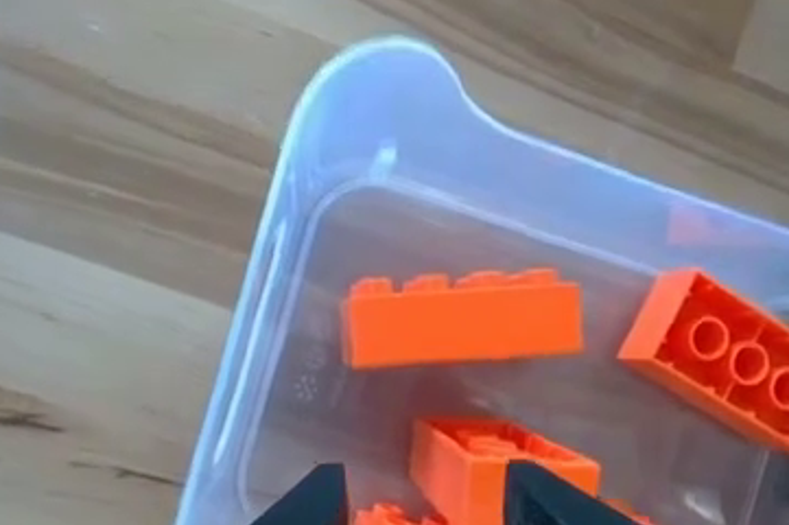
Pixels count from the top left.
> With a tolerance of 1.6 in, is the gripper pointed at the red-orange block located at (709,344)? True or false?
false
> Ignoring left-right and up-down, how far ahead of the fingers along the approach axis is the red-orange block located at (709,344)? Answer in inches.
4.2
